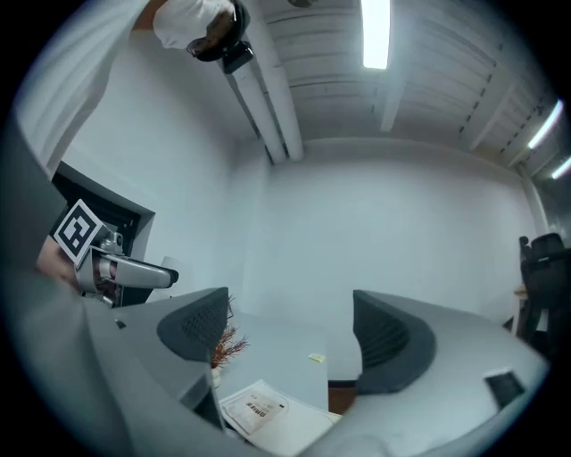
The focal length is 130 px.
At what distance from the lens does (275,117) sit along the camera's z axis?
1.18 metres

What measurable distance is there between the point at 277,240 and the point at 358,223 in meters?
0.76

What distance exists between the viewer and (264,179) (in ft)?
4.65

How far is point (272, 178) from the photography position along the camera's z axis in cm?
155.0

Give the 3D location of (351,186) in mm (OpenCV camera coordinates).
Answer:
(648, -401, 1256)

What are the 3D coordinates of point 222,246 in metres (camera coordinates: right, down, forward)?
(-0.587, 0.193, 1.151)

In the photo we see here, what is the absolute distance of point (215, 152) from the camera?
3.918ft

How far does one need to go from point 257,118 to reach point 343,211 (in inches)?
47.48

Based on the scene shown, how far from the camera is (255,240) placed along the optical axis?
1204mm

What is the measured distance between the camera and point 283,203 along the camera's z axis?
139.4 cm

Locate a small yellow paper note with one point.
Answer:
(316, 359)

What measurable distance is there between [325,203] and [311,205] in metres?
0.13

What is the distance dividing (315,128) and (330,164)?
0.60 meters

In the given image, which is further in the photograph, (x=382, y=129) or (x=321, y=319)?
(x=382, y=129)

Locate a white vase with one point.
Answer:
[216,377]

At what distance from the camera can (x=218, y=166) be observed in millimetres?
1248

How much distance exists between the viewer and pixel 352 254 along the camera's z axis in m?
1.05

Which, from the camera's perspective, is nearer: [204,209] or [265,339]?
[265,339]

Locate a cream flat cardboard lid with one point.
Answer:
(302, 427)

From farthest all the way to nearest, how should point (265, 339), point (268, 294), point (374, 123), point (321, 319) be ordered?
point (374, 123) → point (268, 294) → point (321, 319) → point (265, 339)
